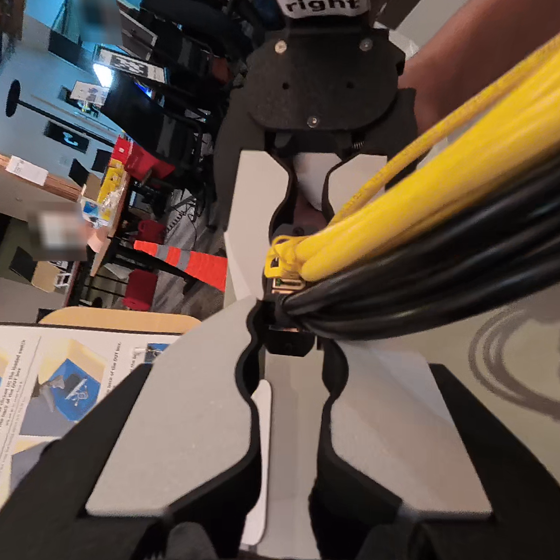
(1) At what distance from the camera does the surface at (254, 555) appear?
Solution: 45.5 cm
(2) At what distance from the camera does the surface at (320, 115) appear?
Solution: 18.6 cm
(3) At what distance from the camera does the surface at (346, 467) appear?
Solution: 6.5 cm
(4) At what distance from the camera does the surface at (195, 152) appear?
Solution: 297.3 cm
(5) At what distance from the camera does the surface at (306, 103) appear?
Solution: 18.9 cm
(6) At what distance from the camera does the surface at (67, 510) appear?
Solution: 5.9 cm
